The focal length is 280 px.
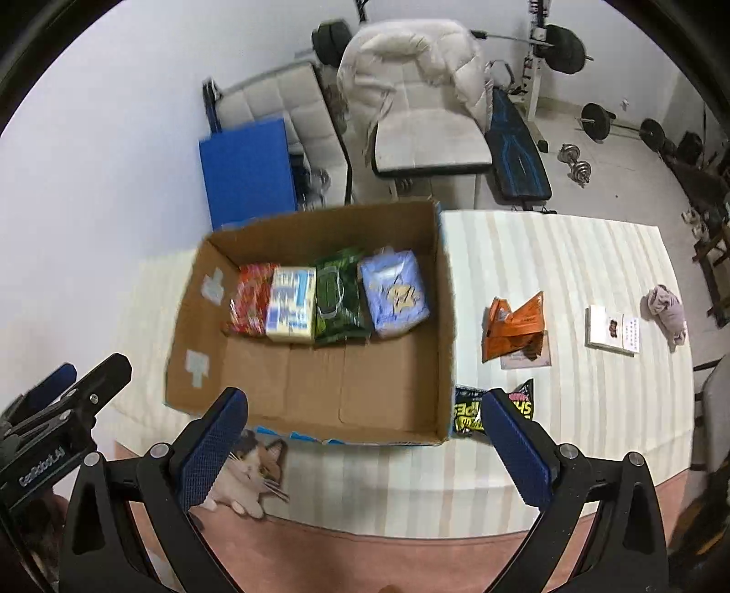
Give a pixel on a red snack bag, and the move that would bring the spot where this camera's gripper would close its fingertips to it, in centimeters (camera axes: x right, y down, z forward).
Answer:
(251, 301), offset (-15.8, -4.8, 24.5)

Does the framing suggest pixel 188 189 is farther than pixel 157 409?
Yes

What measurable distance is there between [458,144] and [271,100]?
0.662 metres

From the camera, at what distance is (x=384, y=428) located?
1.028 feet

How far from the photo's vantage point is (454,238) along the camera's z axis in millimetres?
394

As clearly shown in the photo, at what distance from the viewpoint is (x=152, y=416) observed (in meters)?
0.392

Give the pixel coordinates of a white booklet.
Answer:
(612, 335)

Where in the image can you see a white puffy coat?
(411, 59)

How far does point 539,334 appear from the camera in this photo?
290 mm

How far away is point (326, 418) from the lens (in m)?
0.332

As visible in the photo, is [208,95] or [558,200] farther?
[558,200]

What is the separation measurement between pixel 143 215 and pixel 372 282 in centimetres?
64.4

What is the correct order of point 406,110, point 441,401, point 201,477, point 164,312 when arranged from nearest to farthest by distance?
1. point 201,477
2. point 441,401
3. point 164,312
4. point 406,110

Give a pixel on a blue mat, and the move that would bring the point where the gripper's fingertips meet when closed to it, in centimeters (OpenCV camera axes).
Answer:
(249, 174), offset (-35.6, -45.8, 62.1)

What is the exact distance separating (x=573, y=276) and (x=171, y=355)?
572mm

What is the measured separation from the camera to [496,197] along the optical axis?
1.207 metres

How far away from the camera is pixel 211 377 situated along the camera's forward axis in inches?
14.22

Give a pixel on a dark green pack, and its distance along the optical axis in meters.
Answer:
[340, 297], 0.336 meters

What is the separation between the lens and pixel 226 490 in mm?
322

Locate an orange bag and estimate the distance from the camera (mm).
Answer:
(516, 326), 296 mm

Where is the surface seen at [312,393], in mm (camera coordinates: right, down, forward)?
(-66, 107, 346)

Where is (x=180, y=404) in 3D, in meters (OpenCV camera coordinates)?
(-0.239, 0.124, 0.297)

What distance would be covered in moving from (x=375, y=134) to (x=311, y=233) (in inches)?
33.79
